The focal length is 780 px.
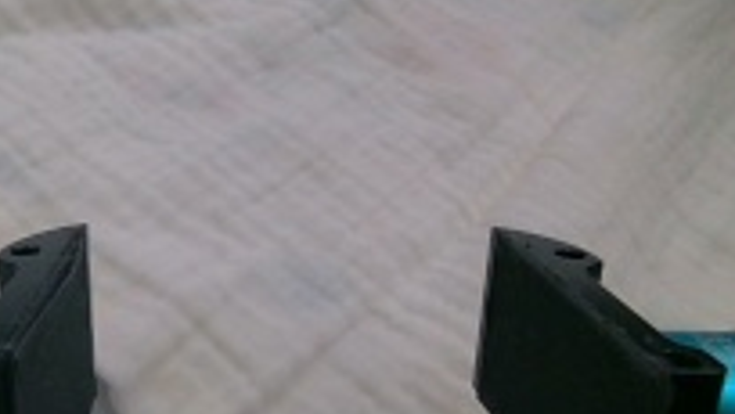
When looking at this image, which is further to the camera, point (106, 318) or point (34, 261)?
point (106, 318)

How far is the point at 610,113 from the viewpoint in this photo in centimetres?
25.4

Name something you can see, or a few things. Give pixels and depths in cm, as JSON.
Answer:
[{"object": "cloth", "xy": [387, 160], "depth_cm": 21.6}]

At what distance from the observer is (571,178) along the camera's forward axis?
23.0 centimetres

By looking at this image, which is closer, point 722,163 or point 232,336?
point 232,336

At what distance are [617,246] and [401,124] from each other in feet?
0.212

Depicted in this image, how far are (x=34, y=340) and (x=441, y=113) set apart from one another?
173mm

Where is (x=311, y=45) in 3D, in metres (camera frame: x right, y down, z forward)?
(-0.018, -0.048, 0.238)

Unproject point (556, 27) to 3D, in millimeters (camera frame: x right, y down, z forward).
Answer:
(60, -59, 277)

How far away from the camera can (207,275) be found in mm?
176

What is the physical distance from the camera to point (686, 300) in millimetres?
213

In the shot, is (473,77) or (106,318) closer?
(106,318)

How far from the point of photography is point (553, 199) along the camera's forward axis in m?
0.223

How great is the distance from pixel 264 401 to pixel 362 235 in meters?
0.053

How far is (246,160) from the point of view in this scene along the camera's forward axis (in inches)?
7.94

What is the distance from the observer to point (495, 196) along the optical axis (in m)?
0.218

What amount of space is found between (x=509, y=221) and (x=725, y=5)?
153 mm

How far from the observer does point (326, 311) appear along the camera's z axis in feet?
0.588
